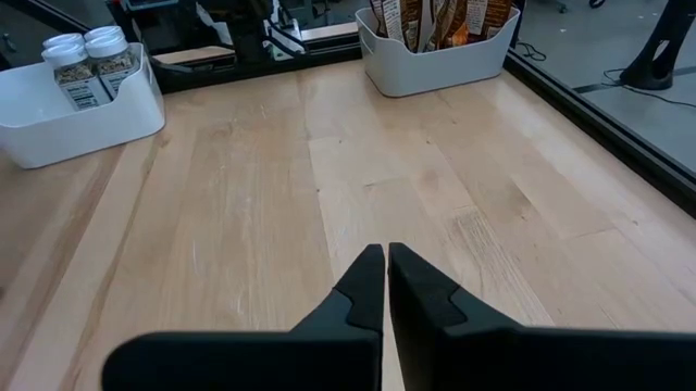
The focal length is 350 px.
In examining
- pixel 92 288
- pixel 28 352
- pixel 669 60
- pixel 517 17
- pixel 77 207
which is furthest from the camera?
pixel 669 60

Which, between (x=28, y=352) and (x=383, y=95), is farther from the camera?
(x=383, y=95)

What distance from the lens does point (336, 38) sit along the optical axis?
61.3 cm

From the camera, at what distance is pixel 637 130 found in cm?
172.2

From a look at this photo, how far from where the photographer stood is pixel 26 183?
41.5 centimetres

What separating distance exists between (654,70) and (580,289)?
2477 mm

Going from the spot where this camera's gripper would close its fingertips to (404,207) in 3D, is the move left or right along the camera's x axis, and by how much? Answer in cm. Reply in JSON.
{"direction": "right", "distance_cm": 4.0}

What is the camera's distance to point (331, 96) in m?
0.501

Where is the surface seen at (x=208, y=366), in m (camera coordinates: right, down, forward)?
(-0.015, 0.018, 0.036)

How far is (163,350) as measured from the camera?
3.5cm

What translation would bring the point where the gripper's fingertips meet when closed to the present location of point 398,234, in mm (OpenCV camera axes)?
(32, 14, 198)

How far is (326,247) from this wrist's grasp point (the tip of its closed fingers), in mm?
199

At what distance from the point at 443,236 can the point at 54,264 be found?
35.1 centimetres

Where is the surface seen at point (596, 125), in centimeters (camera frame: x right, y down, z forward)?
(26.3, -7.6, 37.2)

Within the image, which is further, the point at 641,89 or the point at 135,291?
the point at 641,89

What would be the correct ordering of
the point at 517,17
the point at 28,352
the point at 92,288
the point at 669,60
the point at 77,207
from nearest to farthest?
the point at 28,352, the point at 92,288, the point at 77,207, the point at 517,17, the point at 669,60

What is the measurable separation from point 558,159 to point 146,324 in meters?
0.403

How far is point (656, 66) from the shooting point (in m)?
1.983

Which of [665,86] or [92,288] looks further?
[665,86]

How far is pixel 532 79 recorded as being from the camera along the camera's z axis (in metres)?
0.459

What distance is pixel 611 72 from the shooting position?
2.167 metres

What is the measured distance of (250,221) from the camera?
1.099 ft

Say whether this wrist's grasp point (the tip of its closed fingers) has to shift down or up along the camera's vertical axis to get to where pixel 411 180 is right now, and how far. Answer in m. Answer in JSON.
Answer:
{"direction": "up", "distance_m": 0.035}

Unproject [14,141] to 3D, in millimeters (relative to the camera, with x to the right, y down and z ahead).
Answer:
(-393, -65, 408)

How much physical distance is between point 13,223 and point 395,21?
0.494 m

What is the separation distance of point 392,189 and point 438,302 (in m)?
0.282

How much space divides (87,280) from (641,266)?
1.468 feet
